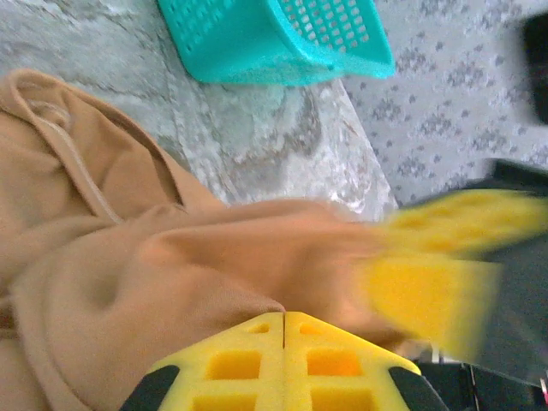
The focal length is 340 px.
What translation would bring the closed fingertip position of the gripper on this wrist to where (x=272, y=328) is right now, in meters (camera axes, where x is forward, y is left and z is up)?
(-0.014, 0.003, 0.006)

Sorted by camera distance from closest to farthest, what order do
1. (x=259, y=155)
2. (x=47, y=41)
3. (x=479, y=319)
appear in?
(x=479, y=319) < (x=47, y=41) < (x=259, y=155)

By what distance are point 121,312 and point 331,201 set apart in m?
0.313

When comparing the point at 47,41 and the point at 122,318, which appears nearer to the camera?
the point at 122,318

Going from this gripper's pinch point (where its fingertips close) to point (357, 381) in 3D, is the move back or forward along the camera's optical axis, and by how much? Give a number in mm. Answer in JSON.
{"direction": "back", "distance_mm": 35}

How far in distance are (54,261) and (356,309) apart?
121 millimetres

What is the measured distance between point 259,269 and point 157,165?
12.4 cm

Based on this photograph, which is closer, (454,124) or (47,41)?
(47,41)

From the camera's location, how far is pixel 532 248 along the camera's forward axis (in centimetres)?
9.2

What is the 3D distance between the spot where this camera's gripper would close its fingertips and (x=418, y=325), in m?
0.045

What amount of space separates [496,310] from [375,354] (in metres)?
0.055

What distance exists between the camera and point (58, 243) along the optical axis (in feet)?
0.480

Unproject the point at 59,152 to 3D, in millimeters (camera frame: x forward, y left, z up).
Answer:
(153, 100, 24)

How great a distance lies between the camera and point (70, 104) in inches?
6.66

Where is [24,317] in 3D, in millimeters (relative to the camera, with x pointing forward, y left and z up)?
(121, 93, -41)

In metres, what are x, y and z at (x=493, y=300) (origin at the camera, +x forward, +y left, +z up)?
(0.097, -0.063, -0.028)

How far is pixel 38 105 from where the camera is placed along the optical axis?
0.156 meters

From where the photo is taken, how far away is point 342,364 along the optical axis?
0.071 metres

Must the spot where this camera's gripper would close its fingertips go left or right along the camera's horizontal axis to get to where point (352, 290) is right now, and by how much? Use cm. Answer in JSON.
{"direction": "right", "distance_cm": 2.4}

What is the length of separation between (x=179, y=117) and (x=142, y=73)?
38 millimetres

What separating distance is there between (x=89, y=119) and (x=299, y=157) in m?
0.226

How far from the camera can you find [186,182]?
224 millimetres

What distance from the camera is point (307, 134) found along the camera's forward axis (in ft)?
1.308

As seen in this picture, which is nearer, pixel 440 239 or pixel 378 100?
pixel 440 239

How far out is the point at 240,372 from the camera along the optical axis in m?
0.071

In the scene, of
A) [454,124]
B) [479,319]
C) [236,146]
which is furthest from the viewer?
[454,124]

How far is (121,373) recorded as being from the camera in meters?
0.113
